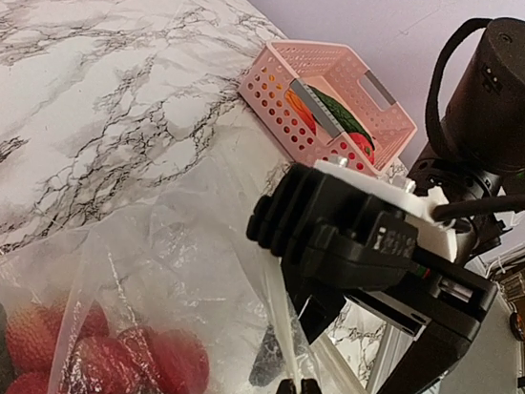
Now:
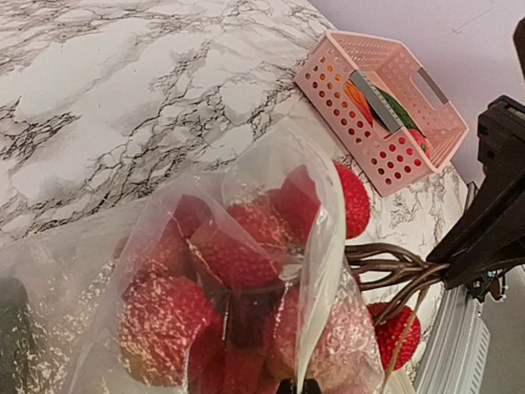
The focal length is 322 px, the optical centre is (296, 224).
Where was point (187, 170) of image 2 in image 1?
[131, 187]
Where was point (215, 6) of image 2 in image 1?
[161, 19]
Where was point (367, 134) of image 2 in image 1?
[309, 140]
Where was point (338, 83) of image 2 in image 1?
[279, 92]
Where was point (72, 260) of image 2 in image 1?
[25, 282]
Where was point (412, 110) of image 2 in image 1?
[360, 112]
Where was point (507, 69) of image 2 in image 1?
[455, 67]
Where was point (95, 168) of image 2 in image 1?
[44, 191]
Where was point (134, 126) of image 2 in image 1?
[79, 147]
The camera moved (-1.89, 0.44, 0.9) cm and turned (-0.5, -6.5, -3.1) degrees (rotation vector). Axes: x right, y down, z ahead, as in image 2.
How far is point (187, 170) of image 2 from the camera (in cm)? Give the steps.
In image 1: (131, 187)
Lens distortion: too large to triangulate
Depth by eye ≈ 24.4 cm
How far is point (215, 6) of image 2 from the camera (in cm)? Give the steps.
In image 1: (161, 19)
Lens distortion: too large to triangulate
Depth by eye ≈ 37.1 cm
